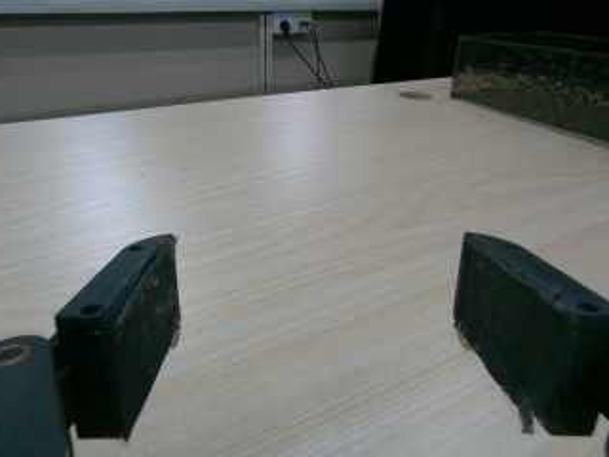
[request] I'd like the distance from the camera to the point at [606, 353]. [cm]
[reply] 6.7cm
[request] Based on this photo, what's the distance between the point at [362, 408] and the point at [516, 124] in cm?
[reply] 44.2cm
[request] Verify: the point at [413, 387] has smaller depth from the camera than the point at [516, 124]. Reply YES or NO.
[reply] YES
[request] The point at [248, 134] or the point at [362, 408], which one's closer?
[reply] the point at [362, 408]
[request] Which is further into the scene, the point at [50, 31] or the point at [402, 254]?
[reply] the point at [50, 31]
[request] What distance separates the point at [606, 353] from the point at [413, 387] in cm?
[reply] 10.5cm
